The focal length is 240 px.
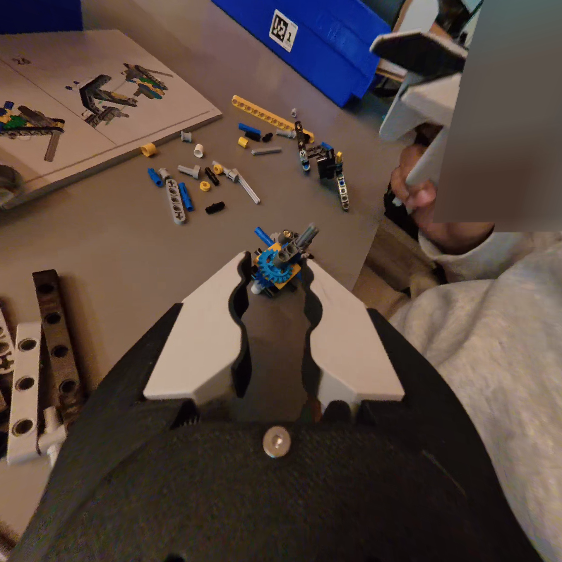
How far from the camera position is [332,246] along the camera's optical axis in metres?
0.222

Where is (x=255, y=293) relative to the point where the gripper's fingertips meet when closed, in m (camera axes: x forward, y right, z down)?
(0.012, -0.018, 0.023)

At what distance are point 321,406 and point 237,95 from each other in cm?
32.8

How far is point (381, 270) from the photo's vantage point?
0.879ft

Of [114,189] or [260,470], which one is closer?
[260,470]

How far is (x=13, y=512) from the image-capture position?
85 mm

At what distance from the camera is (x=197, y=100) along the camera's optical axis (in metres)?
0.232

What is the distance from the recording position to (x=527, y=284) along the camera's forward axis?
0.170m

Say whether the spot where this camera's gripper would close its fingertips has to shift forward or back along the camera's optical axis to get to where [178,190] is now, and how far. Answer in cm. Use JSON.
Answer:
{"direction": "forward", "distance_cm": 2.1}

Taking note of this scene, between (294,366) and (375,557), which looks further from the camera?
(294,366)

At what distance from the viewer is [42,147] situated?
0.145m

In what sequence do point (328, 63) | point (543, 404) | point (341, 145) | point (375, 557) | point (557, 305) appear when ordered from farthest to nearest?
1. point (328, 63)
2. point (341, 145)
3. point (557, 305)
4. point (543, 404)
5. point (375, 557)

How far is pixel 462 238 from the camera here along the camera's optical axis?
0.710 feet

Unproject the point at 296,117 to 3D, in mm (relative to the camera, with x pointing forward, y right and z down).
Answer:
(308, 21, -214)

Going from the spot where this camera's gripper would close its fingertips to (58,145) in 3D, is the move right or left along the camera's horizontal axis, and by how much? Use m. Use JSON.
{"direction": "left", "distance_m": 0.142}

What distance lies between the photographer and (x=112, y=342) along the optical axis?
12.0 centimetres

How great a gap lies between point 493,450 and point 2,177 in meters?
0.285

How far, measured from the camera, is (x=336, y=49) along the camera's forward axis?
1.078 feet

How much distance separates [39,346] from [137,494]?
0.324 ft

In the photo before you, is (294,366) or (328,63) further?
(328,63)

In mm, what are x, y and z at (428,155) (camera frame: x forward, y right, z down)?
(146, 92, -78)

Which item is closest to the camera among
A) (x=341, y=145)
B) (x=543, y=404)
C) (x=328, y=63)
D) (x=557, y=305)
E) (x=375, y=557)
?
(x=375, y=557)

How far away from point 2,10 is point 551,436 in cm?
41.5

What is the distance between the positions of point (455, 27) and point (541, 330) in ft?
5.406

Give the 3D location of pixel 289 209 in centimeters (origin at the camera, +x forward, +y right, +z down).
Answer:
(22.1, 0.8, -6.7)

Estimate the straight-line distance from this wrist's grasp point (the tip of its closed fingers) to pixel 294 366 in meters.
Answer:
0.071

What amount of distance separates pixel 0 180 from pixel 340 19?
40.7 cm
